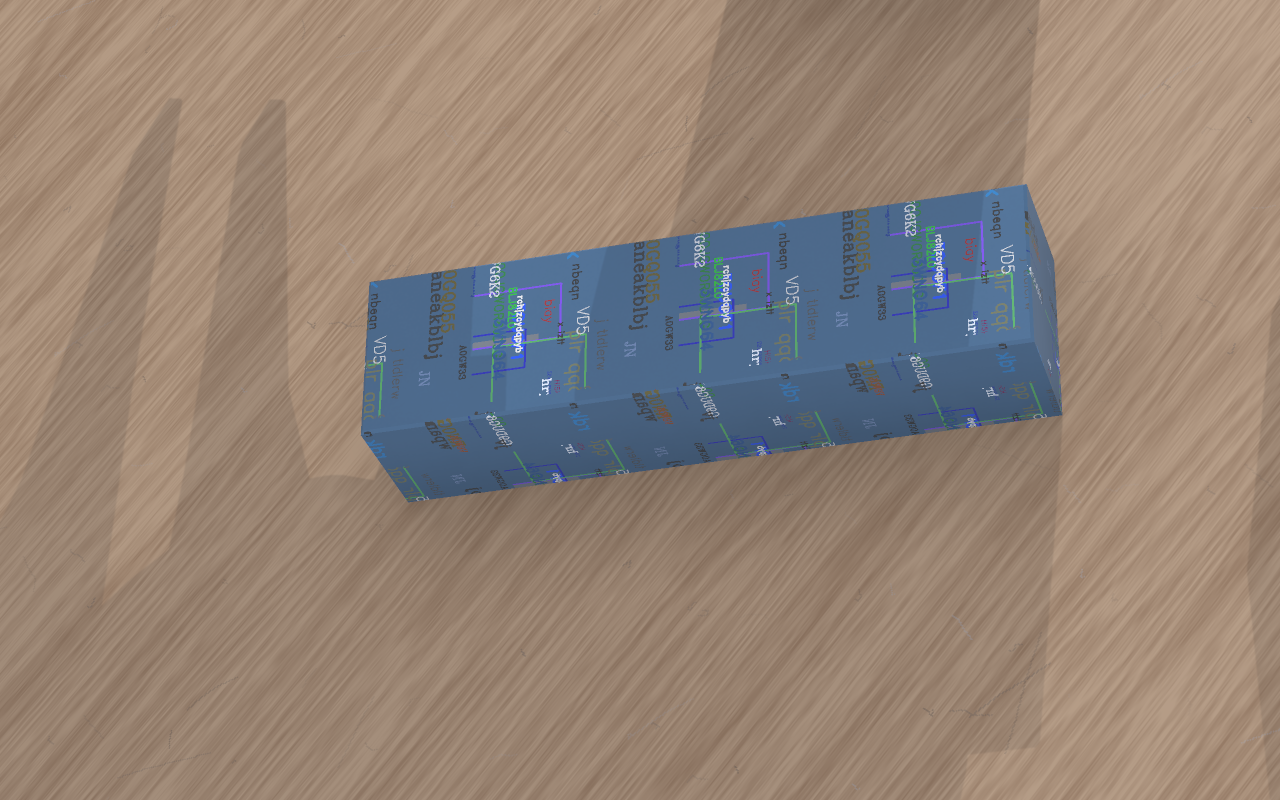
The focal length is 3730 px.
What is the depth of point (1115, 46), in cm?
100.7
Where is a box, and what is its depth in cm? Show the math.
Position in the image: (714, 346)
Opposite edges: (363, 390), (1055, 298)
Size in pixels = sqrt((1055 - 363)^2 + (390 - 298)^2) = 698 px
Actual size: about 18.1 cm
Depth = focal length * actual size / size in pixels = 3730 * 18.1 / 698 = 96.7 cm
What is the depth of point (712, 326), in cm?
95.1
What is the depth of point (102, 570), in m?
1.015
